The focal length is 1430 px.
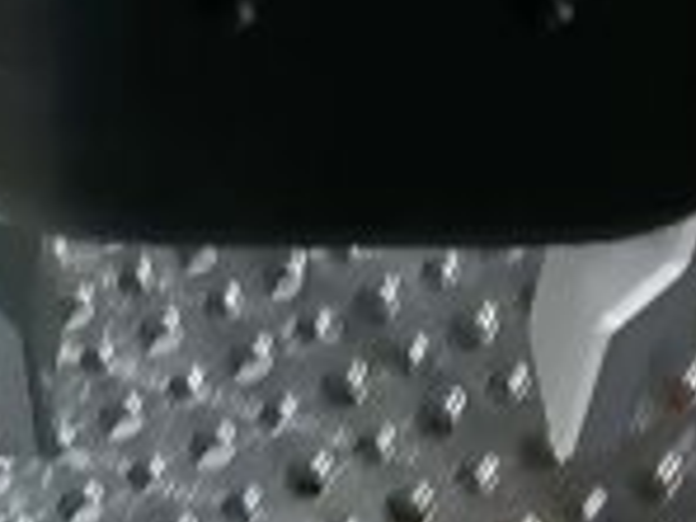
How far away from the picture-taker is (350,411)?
0.281m

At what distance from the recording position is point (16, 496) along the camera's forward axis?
0.276 metres

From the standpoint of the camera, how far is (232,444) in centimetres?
27.9

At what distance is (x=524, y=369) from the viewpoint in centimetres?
28.4

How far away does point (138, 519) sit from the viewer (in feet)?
0.893

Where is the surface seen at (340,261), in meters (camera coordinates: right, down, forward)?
(-0.002, 0.000, 0.298)

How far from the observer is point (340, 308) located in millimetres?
293

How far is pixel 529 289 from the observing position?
0.292 metres

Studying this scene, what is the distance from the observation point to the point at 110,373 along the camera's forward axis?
0.288 meters

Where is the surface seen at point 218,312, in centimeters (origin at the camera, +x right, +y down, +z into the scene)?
(-2.7, 1.1, 29.4)

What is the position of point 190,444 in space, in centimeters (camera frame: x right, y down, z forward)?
(-3.1, 3.6, 27.9)

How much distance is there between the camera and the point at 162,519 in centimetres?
27.2
